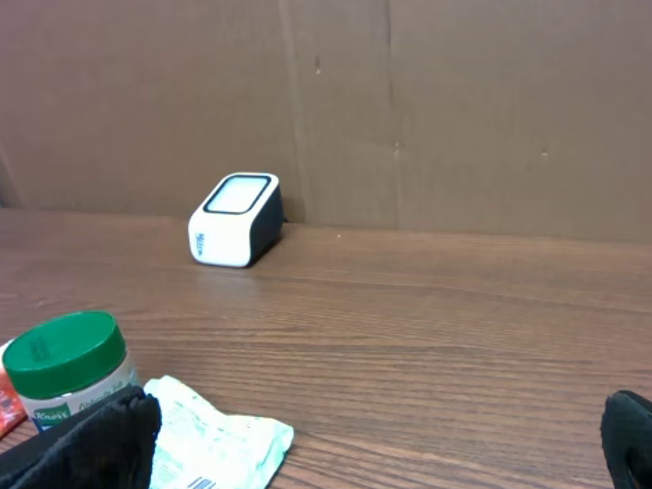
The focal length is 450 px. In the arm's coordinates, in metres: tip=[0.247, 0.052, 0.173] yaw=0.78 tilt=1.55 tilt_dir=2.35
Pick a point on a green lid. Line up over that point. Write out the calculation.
Green lid: pixel (68, 352)
Going straight down, the gripper lands: below the picture
Gap right in the picture ≈ -0.190 m
Gap up in the picture ≈ 0.135 m
Picture right, in the arm's axes = (cos(yaw), sin(yaw)) = (cos(0.78), sin(0.78)) = (0.711, 0.703)
Picture up, in the arm's axes = (-sin(yaw), cos(yaw)) = (-0.703, 0.711)
Move = gap right * picture right + gap up * picture up = -0.190 * (0.711, 0.703) + 0.135 * (-0.703, 0.711) = (-0.230, -0.038) m
Goal = tip + move = (0.247, 0.052) + (-0.230, -0.038) = (0.017, 0.014) m
Length of the move = sqrt((-0.230)^2 + (-0.038)^2) = 0.233 m
Lined up before moving (within 0.02 m)? 0.233 >= 0.02, so no
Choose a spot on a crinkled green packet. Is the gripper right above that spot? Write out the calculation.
Crinkled green packet: pixel (219, 455)
Going straight down, the gripper lands: below the picture
Gap right in the picture ≈ -0.122 m
Gap up in the picture ≈ 0.137 m
Picture right, in the arm's axes = (cos(yaw), sin(yaw)) = (cos(0.78), sin(0.78)) = (0.711, 0.703)
Picture up, in the arm's axes = (-sin(yaw), cos(yaw)) = (-0.703, 0.711)
Move = gap right * picture right + gap up * picture up = -0.122 * (0.711, 0.703) + 0.137 * (-0.703, 0.711) = (-0.183, 0.012) m
Goal = tip + move = (0.247, 0.052) + (-0.183, 0.012) = (0.064, 0.064) m
Length of the move = sqrt((-0.183)^2 + 0.012^2) = 0.183 m
Lined up (within 0.02 m)? 0.183 >= 0.02, so no
